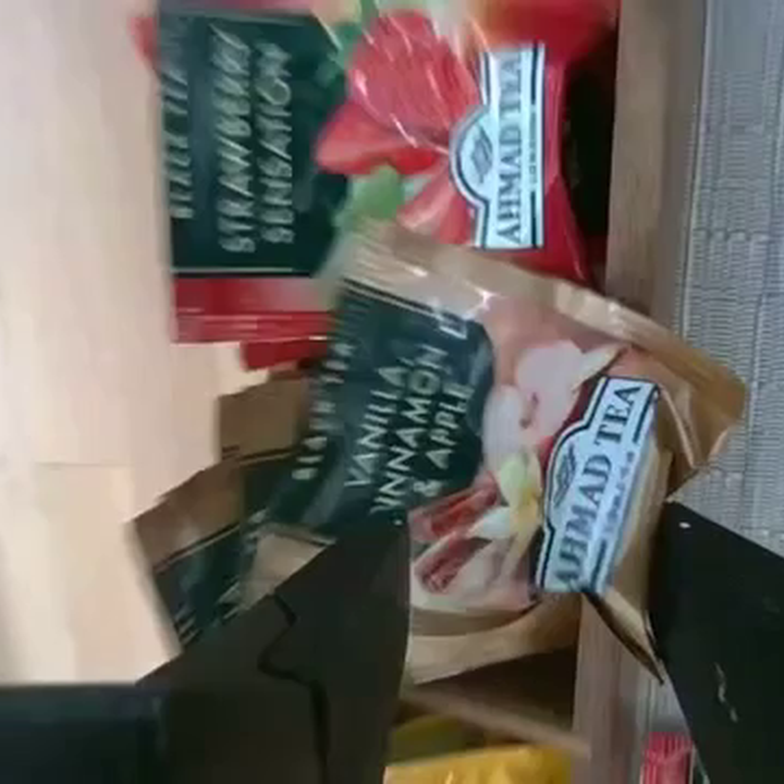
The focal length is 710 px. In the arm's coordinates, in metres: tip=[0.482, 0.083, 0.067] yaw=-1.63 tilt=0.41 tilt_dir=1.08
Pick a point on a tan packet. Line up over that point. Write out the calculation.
Tan packet: pixel (512, 445)
Spot straight below the gripper: (525, 515)
Error right in the image ≈ -0.002 m
Error up in the image ≈ 0.011 m
Image right, in the arm's axes = (cos(yaw), sin(yaw)) = (cos(-1.63), sin(-1.63)) = (-0.059, -0.998)
Image up, in the arm's axes = (-sin(yaw), cos(yaw)) = (0.998, -0.059)
Move = error right × image right + error up × image up = -0.002 × (-0.059, -0.998) + 0.011 × (0.998, -0.059) = (0.011, 0.001) m
New position = tip + move = (0.482, 0.083) + (0.011, 0.001) = (0.493, 0.084) m
Distance to move = √(0.011² + 0.001²) = 0.011 m
Already lined up (within 0.02 m)? 0.011 < 0.02, so yes
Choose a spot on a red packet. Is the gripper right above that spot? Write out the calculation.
Red packet: pixel (384, 131)
Spot straight below the gripper: (525, 515)
Error right in the image ≈ -0.027 m
Error up in the image ≈ 0.062 m
Image right, in the arm's axes = (cos(yaw), sin(yaw)) = (cos(-1.63), sin(-1.63)) = (-0.059, -0.998)
Image up, in the arm's axes = (-sin(yaw), cos(yaw)) = (0.998, -0.059)
Move = error right × image right + error up × image up = -0.027 × (-0.059, -0.998) + 0.062 × (0.998, -0.059) = (0.063, 0.023) m
New position = tip + move = (0.482, 0.083) + (0.063, 0.023) = (0.545, 0.106) m
Distance to move = √(0.063² + 0.023²) = 0.067 m
Lined up (within 0.02 m)? 0.067 ≥ 0.02, so no
